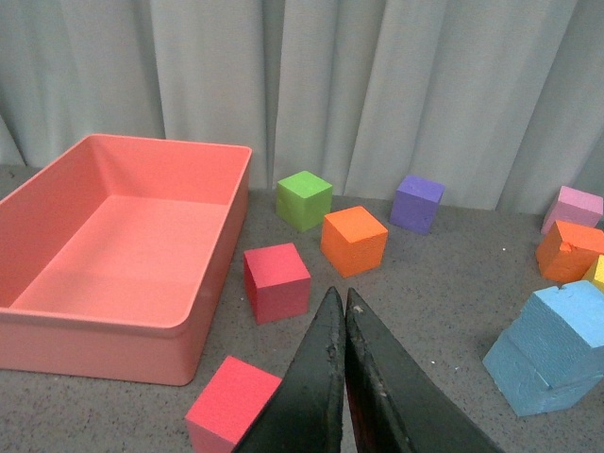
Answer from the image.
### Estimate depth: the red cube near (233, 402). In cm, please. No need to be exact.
28

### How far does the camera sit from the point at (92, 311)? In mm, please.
416

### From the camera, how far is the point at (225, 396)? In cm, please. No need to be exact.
29

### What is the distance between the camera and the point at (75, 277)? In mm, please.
455

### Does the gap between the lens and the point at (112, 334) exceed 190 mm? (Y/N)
Y

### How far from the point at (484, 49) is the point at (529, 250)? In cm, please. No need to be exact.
30

